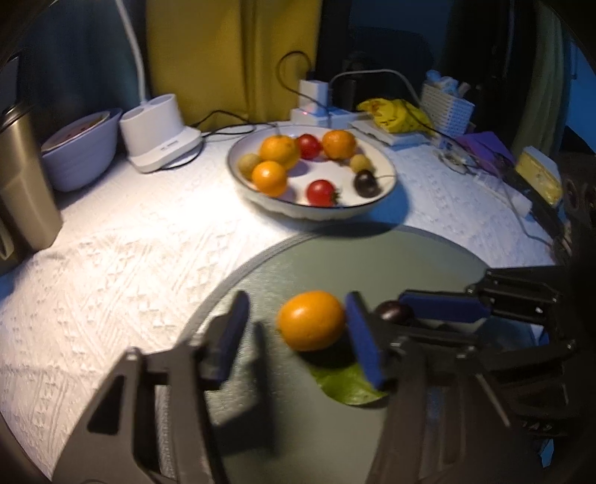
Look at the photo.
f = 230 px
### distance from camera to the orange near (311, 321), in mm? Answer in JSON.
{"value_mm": 105}

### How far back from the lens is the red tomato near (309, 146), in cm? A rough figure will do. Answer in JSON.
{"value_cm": 24}

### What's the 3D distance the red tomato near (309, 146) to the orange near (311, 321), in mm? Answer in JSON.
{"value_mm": 201}

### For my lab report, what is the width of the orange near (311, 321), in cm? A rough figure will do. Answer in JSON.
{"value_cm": 3}

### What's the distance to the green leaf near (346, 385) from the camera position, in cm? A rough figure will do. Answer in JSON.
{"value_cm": 10}

